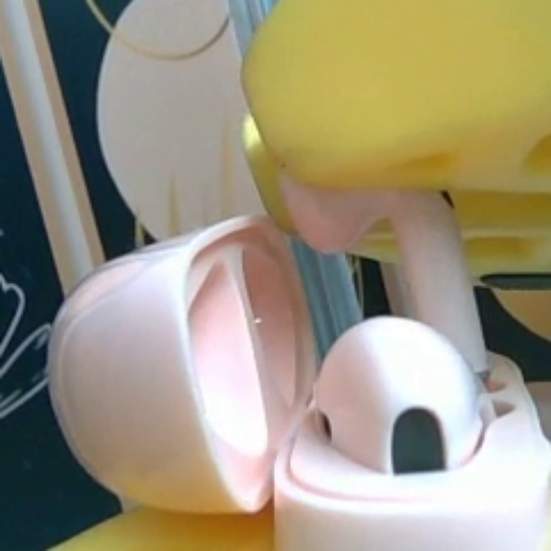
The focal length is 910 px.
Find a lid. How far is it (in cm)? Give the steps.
Position in the image: (181, 348)
Edges: (150, 247), (222, 511)
Span in the image = sqrt((222 - 150)**2 + (511 - 247)**2) = 274 px
Real span ~ 2.2 cm
Depth = focal length * real span / span in the image = 910 * 2.2 / 274 = 7.3 cm
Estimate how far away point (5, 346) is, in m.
0.605
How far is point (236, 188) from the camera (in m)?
0.824
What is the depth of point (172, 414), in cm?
6.8
